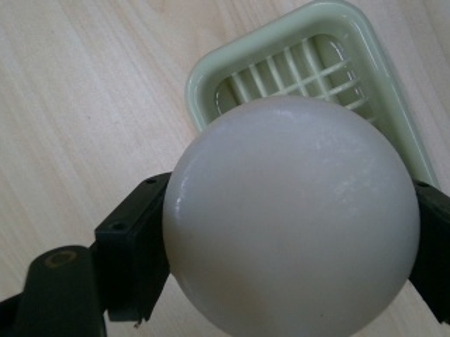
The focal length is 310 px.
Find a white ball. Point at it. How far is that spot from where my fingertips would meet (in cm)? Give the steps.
Where the fingertips would meet: pixel (275, 186), depth ≈ 11.2 cm
White ball: pixel (291, 221), depth ≈ 7.2 cm
Ahead = object depth - fingertip depth = 7.2 - 11.2 = -4.0 cm
Right of the fingertips ≈ 0.1 cm
Down from the fingertips ≈ 0.6 cm
Distance = √(ahead² + right² + down²) = √((-4.0)² + 0.1² + 0.6²) = 4.0 cm
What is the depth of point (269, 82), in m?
0.14
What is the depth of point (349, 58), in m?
0.13
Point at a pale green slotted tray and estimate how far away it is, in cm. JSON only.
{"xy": [312, 55], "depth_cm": 14.2}
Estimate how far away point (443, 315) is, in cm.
7.1
